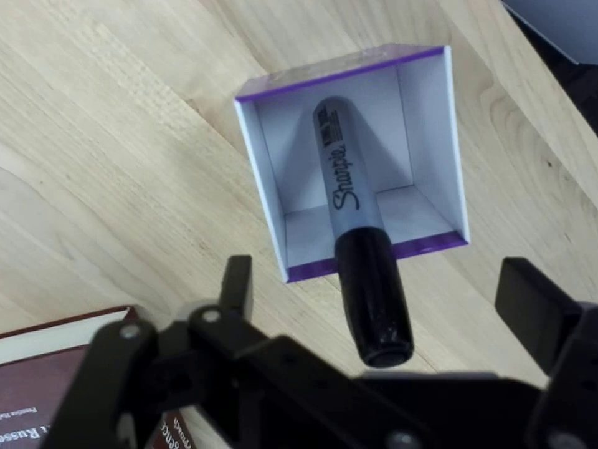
Is the small white-and-purple box at (435, 143) at less than 30 cm from the camera? If it isn't there, say 'not visible'. Yes.
Which is at less depth: the spot at pixel (436, 229) or the spot at pixel (469, 170)? spot at pixel (436, 229)
What's the range from the camera to the marker? I need it in centimeters. If it isn't there, say 'not visible'. 17.6
Quick one: depth of the spot at pixel (189, 280)? I need it in centimeters. 28.3
